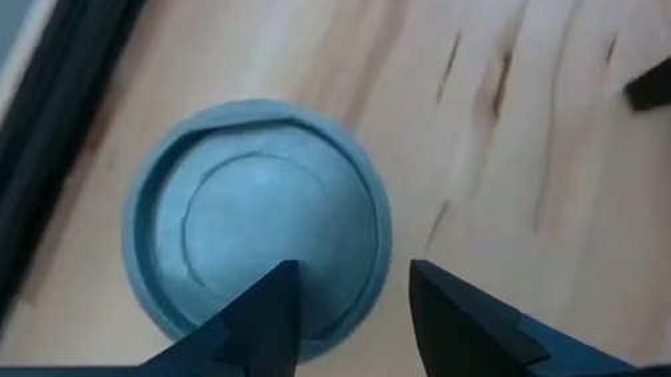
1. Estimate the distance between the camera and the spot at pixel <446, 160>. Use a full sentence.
Seen from the camera, the spot at pixel <446, 160> lies at a depth of 0.165 meters.
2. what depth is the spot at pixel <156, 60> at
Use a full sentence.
The photo places the spot at pixel <156, 60> at a depth of 0.172 meters.
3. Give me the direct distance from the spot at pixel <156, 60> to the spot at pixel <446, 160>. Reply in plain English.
Straight-line distance, the spot at pixel <156, 60> to the spot at pixel <446, 160>: 0.121 meters.
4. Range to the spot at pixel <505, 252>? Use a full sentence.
The spot at pixel <505, 252> lies at roughly 0.159 meters from the camera.
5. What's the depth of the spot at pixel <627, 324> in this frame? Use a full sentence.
The spot at pixel <627, 324> appears at a camera distance of 0.154 meters.
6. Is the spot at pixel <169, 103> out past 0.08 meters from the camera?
Yes.
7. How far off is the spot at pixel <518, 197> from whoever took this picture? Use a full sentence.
Along the camera's viewing axis, the spot at pixel <518, 197> is 0.162 meters out.
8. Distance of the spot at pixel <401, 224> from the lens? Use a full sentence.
The spot at pixel <401, 224> has a depth from the camera of 0.161 meters.
